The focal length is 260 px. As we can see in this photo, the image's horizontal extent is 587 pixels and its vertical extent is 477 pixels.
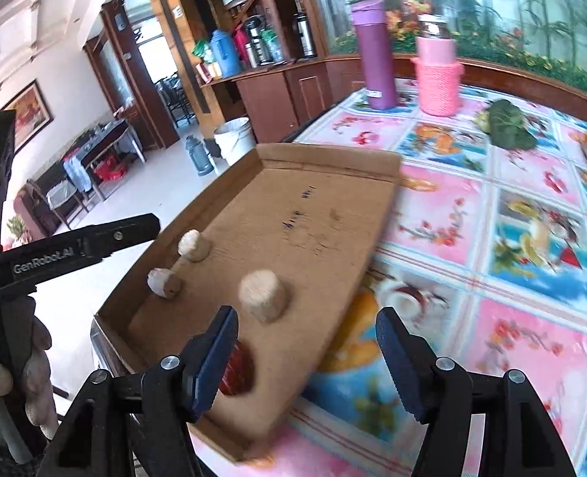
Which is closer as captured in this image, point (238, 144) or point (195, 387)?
point (195, 387)

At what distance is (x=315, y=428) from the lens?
0.443 ft

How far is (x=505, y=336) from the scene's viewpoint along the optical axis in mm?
133

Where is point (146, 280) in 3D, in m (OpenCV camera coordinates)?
(-0.156, 0.043, 0.246)

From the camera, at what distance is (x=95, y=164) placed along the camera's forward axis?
2997 mm

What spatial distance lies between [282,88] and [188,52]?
1.00m

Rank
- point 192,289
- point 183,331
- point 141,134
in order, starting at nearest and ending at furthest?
point 183,331, point 192,289, point 141,134

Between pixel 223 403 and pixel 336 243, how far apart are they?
0.16 meters

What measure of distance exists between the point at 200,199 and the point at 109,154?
13.716 ft

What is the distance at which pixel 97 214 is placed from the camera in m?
2.50

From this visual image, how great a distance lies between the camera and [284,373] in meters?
0.16

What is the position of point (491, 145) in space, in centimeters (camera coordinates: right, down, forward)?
(28.8, -13.8, 28.7)

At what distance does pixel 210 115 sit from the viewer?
1998 millimetres

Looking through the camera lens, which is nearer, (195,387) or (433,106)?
(195,387)

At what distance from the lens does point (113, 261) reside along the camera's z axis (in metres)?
1.71

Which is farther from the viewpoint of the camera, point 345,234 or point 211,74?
point 211,74

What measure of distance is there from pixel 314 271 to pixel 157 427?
181mm

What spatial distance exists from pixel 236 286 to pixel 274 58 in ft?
5.54

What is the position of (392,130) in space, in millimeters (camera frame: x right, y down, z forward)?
(154, -170, 369)

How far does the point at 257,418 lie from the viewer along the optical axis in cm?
14.5

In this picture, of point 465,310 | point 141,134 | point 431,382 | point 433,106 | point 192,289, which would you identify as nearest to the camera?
point 431,382

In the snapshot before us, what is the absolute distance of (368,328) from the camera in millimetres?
175

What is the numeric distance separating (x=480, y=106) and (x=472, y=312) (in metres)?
0.44
